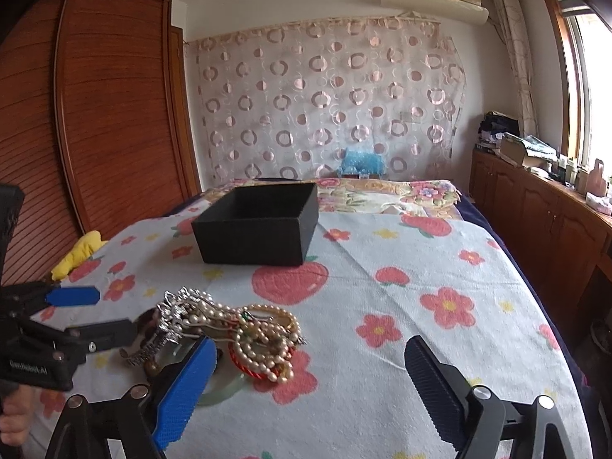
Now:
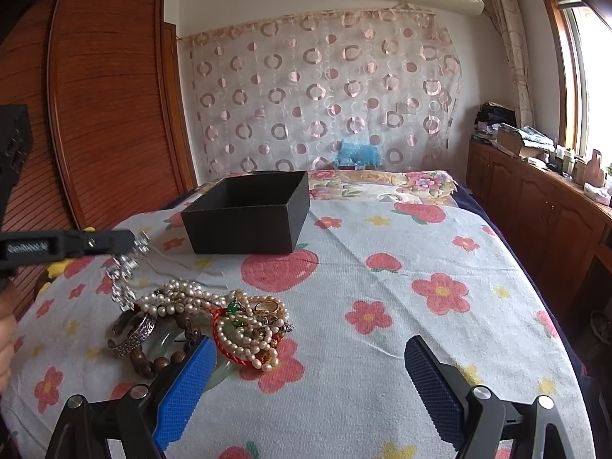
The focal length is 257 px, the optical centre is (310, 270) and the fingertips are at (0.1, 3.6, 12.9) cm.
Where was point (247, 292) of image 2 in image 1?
[259, 304]
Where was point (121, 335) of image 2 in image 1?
[133, 345]
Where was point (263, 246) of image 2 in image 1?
[273, 258]
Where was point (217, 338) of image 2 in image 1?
[232, 351]
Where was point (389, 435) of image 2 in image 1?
[400, 445]
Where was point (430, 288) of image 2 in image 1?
[438, 302]
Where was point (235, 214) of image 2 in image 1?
[246, 225]
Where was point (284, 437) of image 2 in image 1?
[299, 447]
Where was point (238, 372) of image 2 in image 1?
[252, 384]
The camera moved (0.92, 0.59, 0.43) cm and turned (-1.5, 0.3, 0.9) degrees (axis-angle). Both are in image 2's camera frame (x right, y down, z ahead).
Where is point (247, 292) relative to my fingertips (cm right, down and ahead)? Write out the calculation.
In image 1: (259, 304)
Lens distortion: small
Without the rotation = (259, 304) rotated by (1.5, -0.3, -0.9) degrees = (258, 298)
Parallax in x = 258 - 247 = 11 px
Pixels from centre = 258 - 310 = -52 px
Depth = (focal length * move right - pixels from centre * move ahead) / parallax = (257 * 0.92 - (-52) * 0.43) / 11 = (236.44 - (-22.36)) / 11 = 258.8 / 11 = 23.5 cm
Right of the camera = (x - centre x) * depth / focal length = (247 - 310) * 23.5 / 257 = -5.8 cm
Down from the camera = (y - centre y) * depth / focal length = (292 - 270) * 23.5 / 257 = 2.0 cm
From the fingertips = (right, down, depth) - fingertips = (-5.8, 2.0, 23.5) - (0.1, 3.6, 12.9) = (-5.9, -1.6, 10.6) cm
Would closing now pinch that exact spot? no
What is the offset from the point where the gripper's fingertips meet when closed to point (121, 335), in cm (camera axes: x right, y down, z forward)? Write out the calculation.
In image 1: (133, 345)
Lens distortion: too large to triangulate
Depth by eye: about 18.9 cm
Right of the camera: about -18.0 cm
Down from the camera: about 6.2 cm
From the fingertips = (right, down, depth) - fingertips = (-18.0, 6.2, 18.9) - (0.1, 3.6, 12.9) = (-18.1, 2.6, 6.0) cm
Would closing now pinch that exact spot? no
